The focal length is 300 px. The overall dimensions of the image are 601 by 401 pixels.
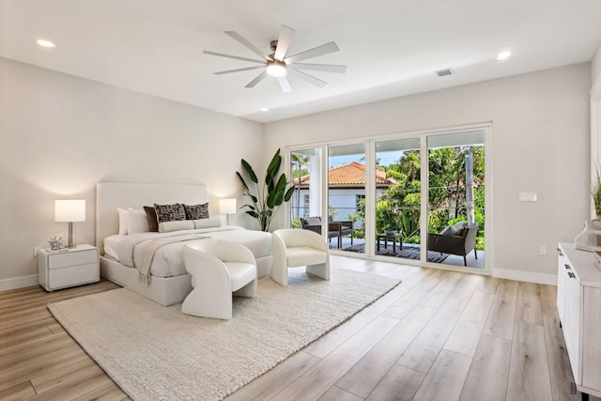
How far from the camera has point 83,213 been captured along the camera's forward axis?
381cm

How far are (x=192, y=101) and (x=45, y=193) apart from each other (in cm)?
257

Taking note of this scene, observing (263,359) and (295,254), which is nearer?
(263,359)

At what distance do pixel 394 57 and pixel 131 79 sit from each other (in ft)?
11.6

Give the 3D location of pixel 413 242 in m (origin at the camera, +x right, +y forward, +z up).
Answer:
(1.90, 5.09, -0.71)

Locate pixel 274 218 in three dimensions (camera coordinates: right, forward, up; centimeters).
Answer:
(-58, 682, -40)

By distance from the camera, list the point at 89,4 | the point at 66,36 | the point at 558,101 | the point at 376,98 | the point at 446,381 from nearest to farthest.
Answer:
the point at 446,381, the point at 89,4, the point at 66,36, the point at 558,101, the point at 376,98

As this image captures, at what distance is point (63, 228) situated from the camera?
13.2ft

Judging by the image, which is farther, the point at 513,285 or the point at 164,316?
the point at 513,285

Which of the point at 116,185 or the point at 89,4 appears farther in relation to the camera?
the point at 116,185

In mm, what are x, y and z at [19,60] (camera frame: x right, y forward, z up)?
(-3387, 3658, 1685)

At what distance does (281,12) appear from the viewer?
8.78 ft

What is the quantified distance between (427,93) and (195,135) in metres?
4.05

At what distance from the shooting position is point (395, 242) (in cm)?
530

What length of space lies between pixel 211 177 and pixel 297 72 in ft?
10.5

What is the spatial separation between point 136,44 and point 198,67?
755 millimetres

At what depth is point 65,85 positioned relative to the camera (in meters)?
4.04

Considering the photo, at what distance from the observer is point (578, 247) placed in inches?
91.7

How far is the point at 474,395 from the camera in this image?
176 cm

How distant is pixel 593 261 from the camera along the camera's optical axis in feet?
6.46

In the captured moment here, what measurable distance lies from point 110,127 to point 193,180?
5.13 feet

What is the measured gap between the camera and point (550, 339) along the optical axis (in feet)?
7.92

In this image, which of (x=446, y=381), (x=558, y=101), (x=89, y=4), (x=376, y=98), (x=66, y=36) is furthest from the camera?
(x=376, y=98)
